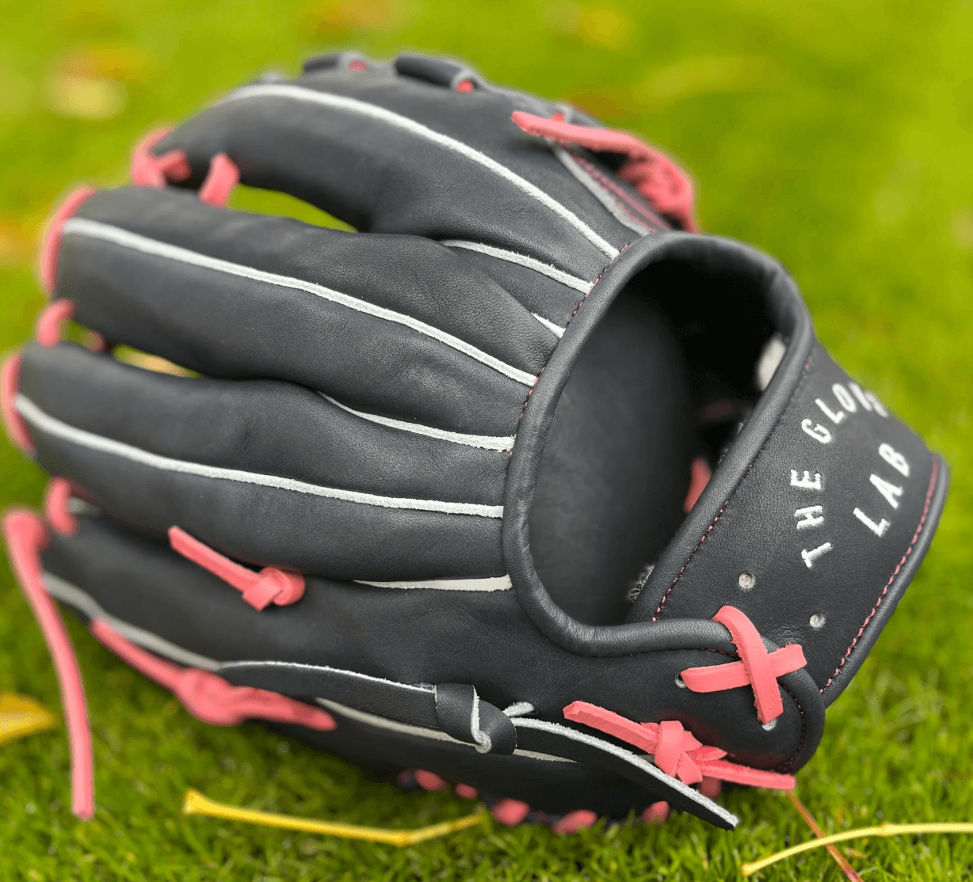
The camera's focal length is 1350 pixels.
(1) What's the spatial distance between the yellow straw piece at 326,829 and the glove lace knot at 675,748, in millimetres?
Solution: 129
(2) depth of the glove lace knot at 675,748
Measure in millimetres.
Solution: 400
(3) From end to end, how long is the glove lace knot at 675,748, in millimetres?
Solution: 71
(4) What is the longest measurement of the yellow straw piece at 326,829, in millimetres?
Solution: 100
